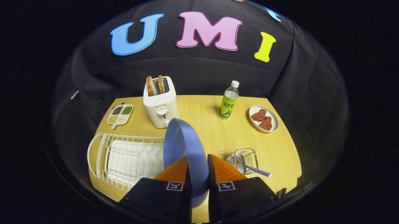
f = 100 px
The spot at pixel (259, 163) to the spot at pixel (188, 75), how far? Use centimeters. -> about 63.5 cm
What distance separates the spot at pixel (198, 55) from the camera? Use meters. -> about 0.471 m
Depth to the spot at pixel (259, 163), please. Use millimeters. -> about 324 mm
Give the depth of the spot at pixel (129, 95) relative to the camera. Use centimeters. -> about 57.0 cm
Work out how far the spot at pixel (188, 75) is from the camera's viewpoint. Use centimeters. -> about 56.1 cm
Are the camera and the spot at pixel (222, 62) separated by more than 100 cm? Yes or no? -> no
